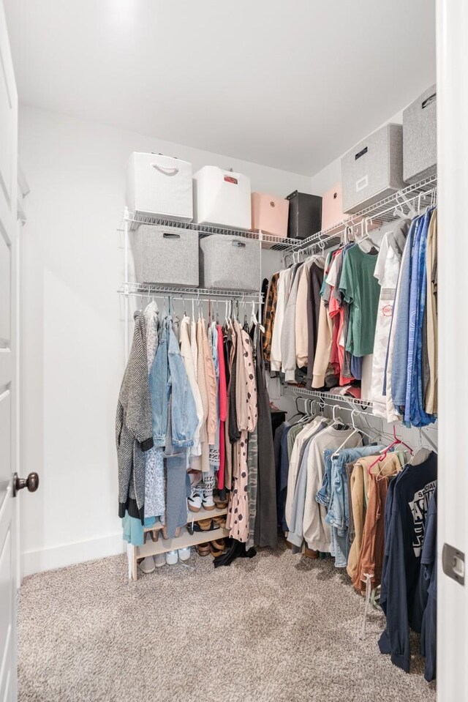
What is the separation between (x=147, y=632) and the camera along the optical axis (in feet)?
5.71

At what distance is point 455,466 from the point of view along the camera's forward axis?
1.87 feet

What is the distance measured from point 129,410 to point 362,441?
143 centimetres

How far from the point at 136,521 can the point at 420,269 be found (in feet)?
6.26

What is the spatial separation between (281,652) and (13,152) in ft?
7.04

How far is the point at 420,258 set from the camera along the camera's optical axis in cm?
145

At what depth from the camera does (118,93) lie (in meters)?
2.10

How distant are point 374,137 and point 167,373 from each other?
5.40ft

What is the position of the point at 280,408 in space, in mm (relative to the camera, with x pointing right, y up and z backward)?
(371, -455, -2975)

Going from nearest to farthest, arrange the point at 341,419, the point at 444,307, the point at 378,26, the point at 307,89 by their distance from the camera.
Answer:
the point at 444,307 → the point at 378,26 → the point at 307,89 → the point at 341,419

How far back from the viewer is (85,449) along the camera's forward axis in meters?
2.39

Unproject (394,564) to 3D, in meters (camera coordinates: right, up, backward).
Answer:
(0.67, -0.88, -1.55)

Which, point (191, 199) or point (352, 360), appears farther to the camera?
point (191, 199)

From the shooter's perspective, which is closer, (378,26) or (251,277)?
(378,26)

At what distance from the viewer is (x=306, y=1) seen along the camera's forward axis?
1.55 metres

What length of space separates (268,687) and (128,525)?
1.03 meters

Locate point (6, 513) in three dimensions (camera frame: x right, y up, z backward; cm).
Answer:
(-60, -43, -99)

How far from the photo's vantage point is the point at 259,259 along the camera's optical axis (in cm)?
244

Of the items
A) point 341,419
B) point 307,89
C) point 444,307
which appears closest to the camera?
point 444,307

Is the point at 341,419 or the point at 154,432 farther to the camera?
the point at 341,419

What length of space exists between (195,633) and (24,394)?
1.58 metres

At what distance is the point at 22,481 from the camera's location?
108 cm

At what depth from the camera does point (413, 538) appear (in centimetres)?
161
